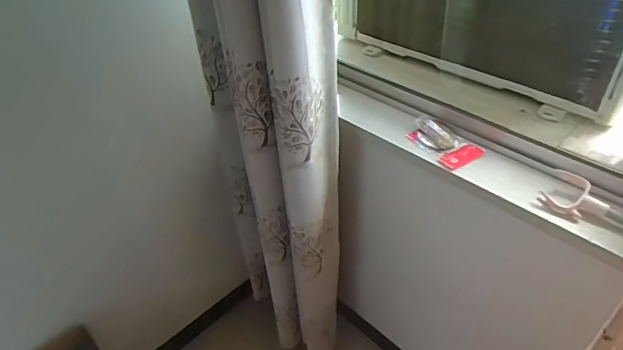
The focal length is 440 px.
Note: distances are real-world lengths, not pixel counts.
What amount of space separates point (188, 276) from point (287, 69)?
0.892 meters

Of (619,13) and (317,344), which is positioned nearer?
(619,13)

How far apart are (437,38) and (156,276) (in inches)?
39.94

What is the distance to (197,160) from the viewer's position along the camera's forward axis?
3.965 ft

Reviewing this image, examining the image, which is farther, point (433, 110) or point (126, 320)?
point (126, 320)

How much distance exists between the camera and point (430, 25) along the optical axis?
42.40 inches

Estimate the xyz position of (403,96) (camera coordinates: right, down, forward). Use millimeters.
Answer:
(201, -172, 972)

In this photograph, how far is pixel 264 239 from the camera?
1104 millimetres

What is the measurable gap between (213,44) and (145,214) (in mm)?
491

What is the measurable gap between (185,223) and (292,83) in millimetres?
694

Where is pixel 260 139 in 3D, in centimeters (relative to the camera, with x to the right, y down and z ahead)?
(-10.4, -7.2, 90.7)

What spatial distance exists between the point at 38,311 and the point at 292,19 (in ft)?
2.869

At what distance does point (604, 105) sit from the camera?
3.025 feet

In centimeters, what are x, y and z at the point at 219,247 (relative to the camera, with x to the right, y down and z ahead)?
(-29.7, 23.5, 143.5)

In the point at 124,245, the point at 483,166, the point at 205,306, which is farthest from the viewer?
the point at 205,306

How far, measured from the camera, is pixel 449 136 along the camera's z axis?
0.896 metres

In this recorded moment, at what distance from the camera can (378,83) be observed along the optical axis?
971 mm

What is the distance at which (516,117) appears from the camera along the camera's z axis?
3.329ft

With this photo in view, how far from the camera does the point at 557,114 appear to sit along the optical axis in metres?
1.006

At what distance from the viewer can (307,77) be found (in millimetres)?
775

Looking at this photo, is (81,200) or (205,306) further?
(205,306)

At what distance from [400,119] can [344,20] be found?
52.8 centimetres

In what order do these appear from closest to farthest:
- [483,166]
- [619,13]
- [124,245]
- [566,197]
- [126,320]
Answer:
[566,197]
[483,166]
[619,13]
[124,245]
[126,320]
